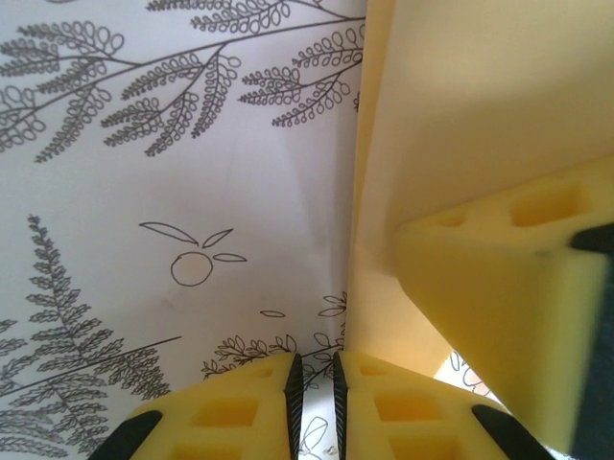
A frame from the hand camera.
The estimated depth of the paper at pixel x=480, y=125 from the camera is 3.1 inches.
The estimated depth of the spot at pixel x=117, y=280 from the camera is 3.0 inches.
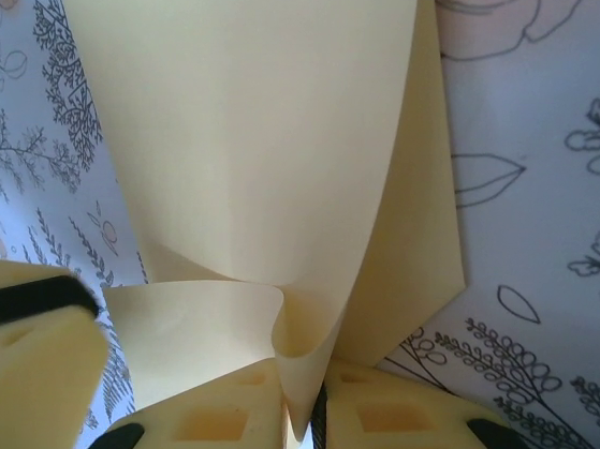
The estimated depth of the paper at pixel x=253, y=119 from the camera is 3.1 inches.
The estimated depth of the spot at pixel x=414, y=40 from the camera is 2.3 inches.
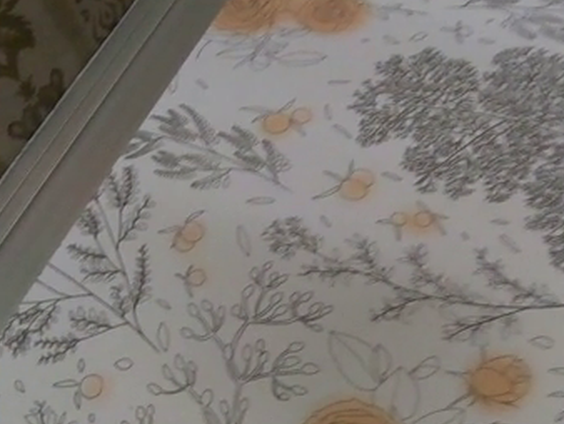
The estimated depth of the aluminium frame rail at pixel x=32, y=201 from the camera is 11.3 inches.
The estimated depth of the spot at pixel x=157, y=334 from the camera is 9.6 inches.
